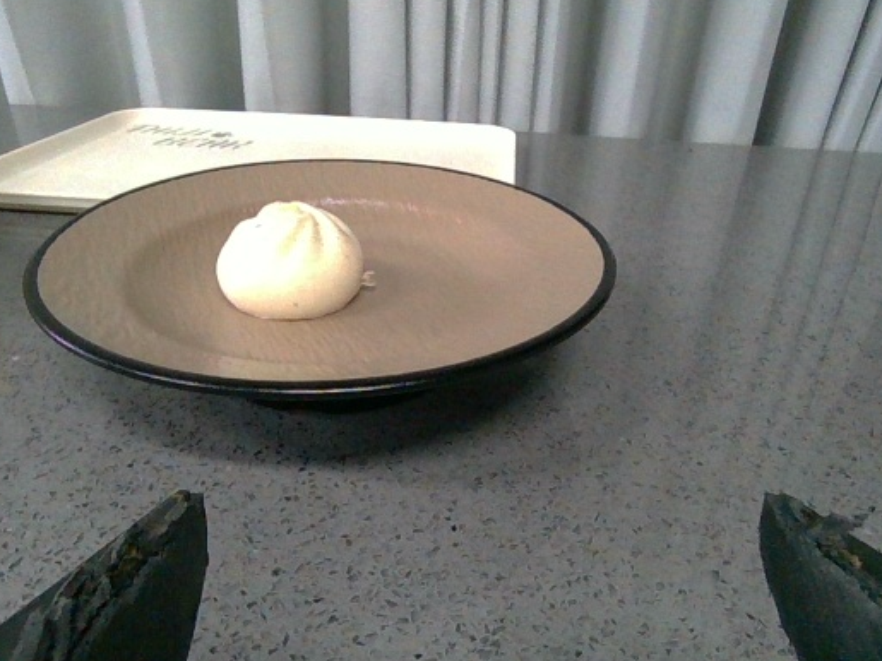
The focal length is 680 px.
- how far from the plate located at [490, 273] are the gripper tips right now
A rough figure will do.
- Estimated at 21 centimetres.
- Is the separation between the cream-white pleated bun and the tool tip below 10 centimetres? Yes or no?
- no
